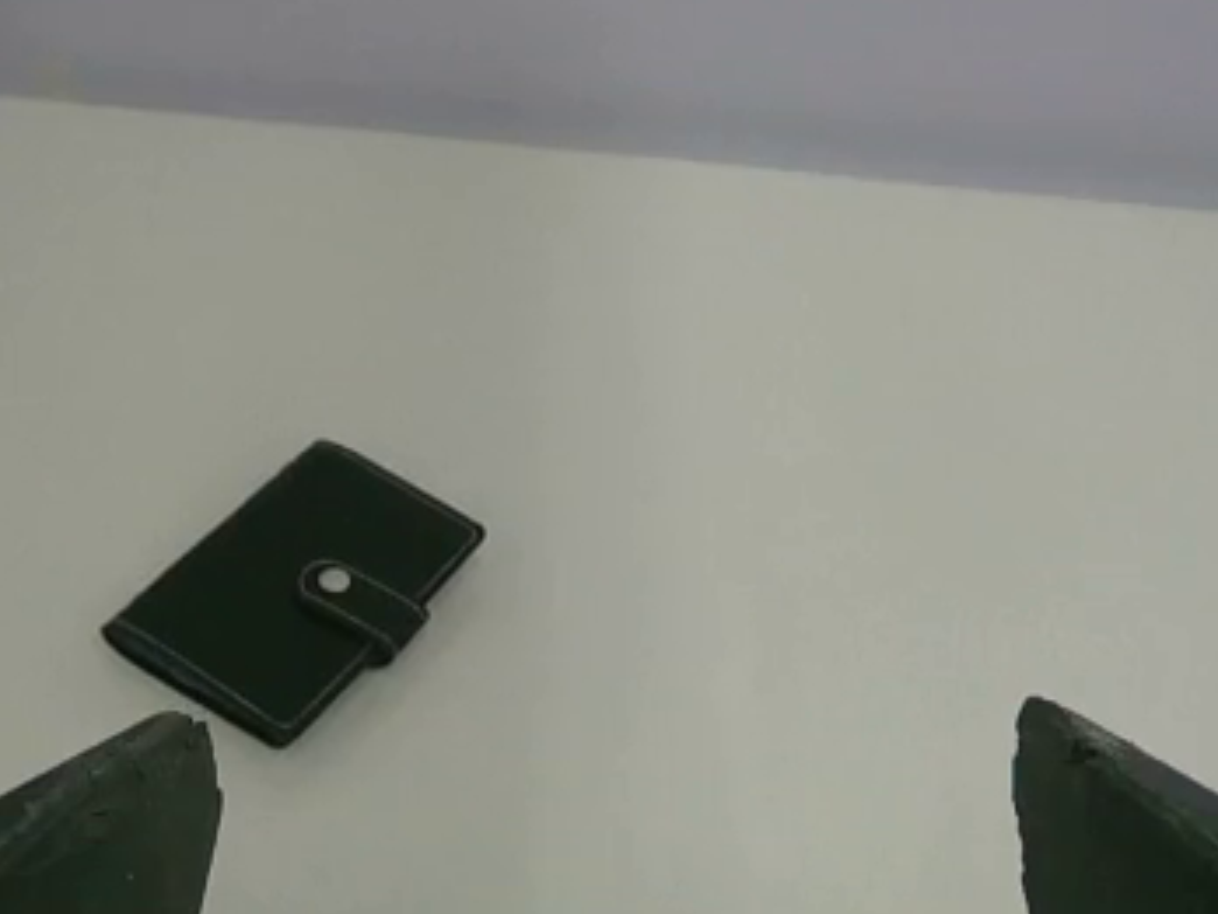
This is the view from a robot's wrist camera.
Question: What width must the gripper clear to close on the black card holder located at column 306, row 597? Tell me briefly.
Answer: About 10.7 centimeters across.

